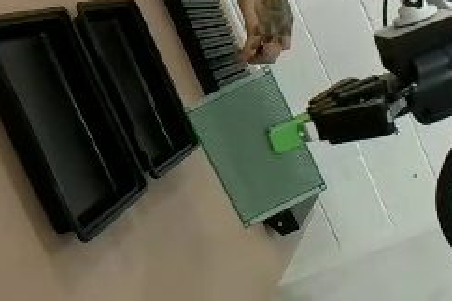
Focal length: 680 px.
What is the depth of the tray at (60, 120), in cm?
56.1
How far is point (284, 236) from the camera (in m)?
1.005
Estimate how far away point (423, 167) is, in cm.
213.9
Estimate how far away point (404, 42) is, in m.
0.538
